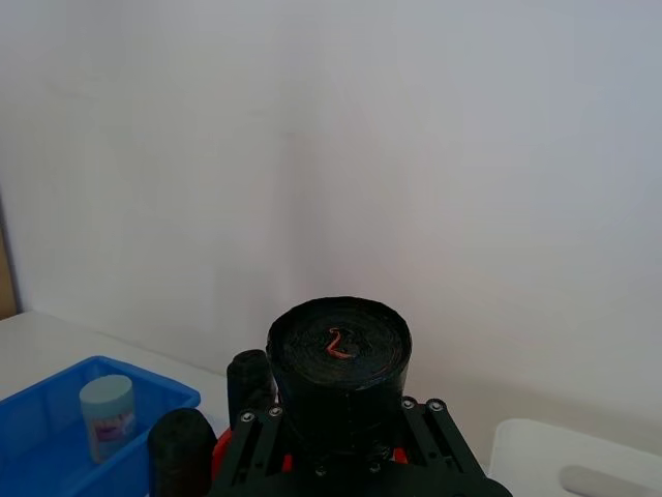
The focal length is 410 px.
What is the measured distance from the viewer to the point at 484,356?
1.404ft

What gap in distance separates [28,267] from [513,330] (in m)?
0.809

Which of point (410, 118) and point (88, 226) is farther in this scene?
point (88, 226)

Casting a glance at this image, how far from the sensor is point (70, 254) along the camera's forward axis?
26.75 inches

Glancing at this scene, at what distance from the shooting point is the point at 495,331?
417 mm

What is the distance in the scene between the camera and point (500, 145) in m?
0.375

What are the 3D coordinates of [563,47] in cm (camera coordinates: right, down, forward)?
(19.6, -16.9, 33.8)

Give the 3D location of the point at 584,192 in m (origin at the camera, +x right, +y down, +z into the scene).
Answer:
(0.225, -0.050, 0.355)

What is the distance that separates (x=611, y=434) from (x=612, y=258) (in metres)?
0.176

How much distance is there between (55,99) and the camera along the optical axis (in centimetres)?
60.4

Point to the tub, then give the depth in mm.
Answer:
[108, 414], 409 mm

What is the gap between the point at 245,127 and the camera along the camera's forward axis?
19.12 inches

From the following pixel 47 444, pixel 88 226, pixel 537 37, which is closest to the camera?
pixel 537 37

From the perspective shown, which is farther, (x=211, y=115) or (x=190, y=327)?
(x=190, y=327)

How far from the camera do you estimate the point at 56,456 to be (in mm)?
438

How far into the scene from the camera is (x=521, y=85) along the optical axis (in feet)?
1.172

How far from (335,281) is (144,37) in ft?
1.286

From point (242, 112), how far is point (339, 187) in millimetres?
151
